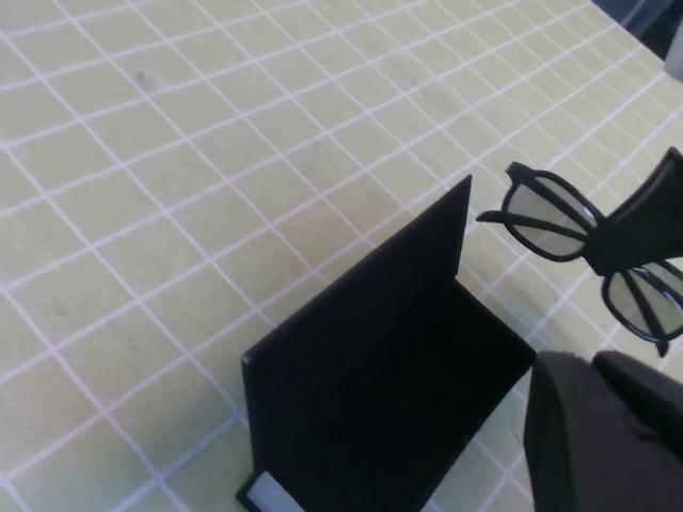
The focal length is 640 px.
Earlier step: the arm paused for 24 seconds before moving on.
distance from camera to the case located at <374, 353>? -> about 13 inches
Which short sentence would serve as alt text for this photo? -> A pair of black-framed glasses is held near an open black case on a cream tiled surface.
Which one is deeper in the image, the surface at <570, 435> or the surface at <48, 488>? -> the surface at <48, 488>
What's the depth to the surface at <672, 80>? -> about 27 inches
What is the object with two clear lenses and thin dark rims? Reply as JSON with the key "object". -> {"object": "glasses"}
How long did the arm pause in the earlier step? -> 24 seconds
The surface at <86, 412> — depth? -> about 12 inches
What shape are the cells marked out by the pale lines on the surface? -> Square
